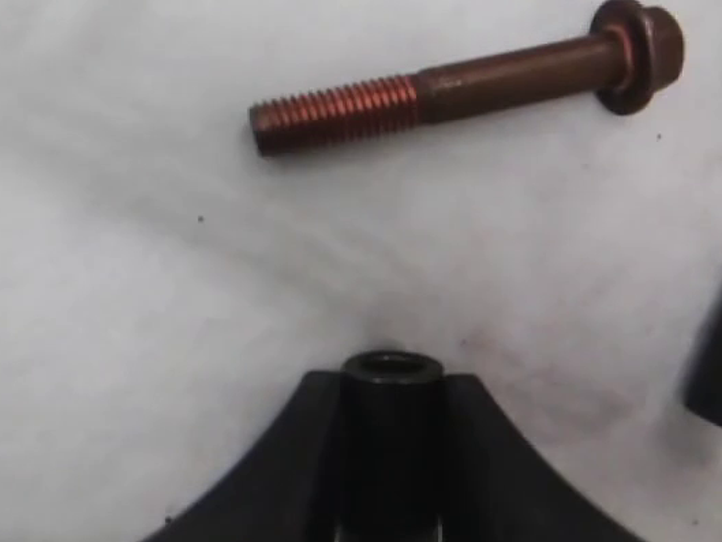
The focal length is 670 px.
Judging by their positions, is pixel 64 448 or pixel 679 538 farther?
pixel 679 538

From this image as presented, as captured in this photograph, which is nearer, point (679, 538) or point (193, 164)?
point (193, 164)

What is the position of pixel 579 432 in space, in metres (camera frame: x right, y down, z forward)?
(0.045, 0.033, 0.140)

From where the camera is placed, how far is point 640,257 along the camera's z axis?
13.6cm

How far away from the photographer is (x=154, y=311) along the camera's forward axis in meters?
0.115

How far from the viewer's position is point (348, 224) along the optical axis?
0.395 feet

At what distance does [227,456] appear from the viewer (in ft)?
0.402

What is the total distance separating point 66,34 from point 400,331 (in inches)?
2.91

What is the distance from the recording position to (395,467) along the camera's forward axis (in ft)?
0.343

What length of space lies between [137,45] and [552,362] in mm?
96

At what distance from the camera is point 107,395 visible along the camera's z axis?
115 mm

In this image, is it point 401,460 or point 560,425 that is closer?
point 401,460

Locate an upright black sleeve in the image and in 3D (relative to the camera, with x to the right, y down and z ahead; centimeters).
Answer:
(391, 479), at (0.5, 3.2, 10.5)

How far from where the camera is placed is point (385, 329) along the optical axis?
0.126m

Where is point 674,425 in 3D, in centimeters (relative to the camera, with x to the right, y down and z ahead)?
(6.8, 3.3, 14.6)

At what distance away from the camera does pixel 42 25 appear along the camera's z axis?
0.338ft

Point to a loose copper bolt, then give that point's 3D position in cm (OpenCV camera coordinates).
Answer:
[472, 75], at (1.8, -3.2, 11.0)

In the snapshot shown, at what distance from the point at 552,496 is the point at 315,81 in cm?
7.5

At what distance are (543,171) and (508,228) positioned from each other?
0.043 ft
